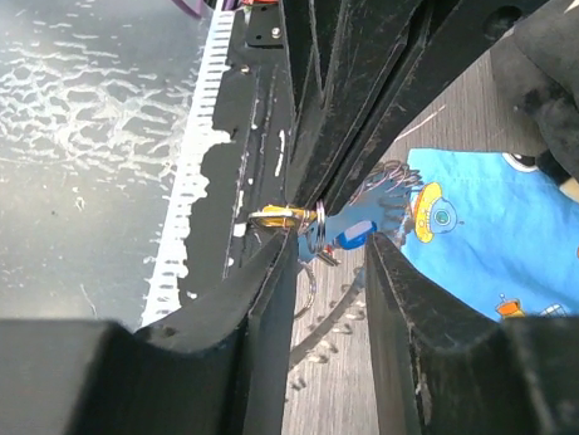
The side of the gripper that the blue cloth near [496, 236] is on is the right.
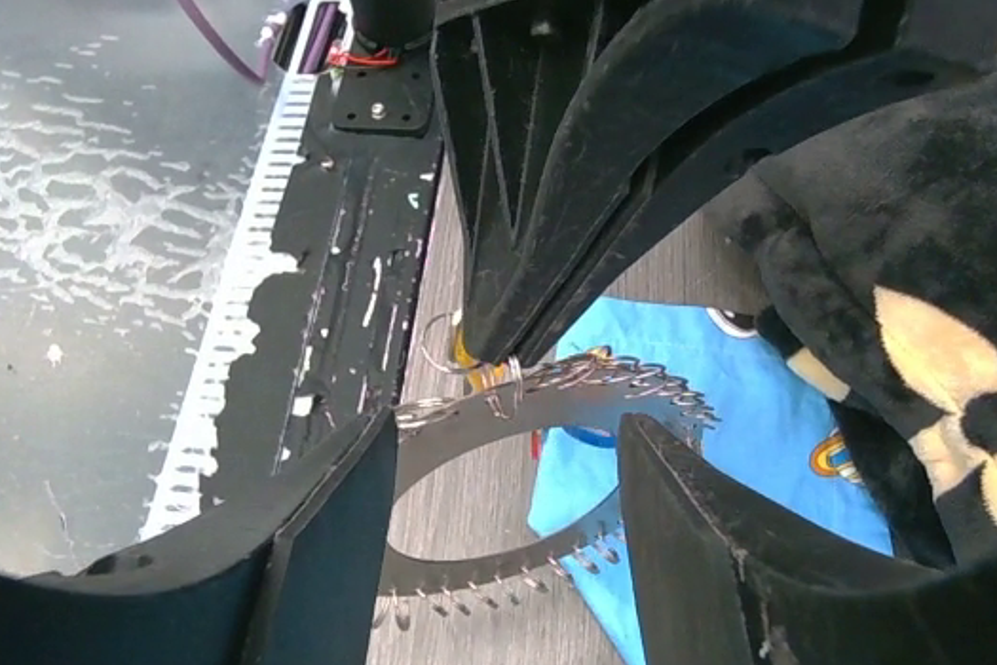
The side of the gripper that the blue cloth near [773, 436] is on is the right.
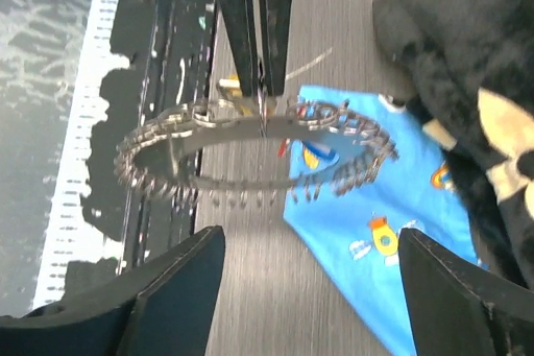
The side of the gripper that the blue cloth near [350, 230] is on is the right.
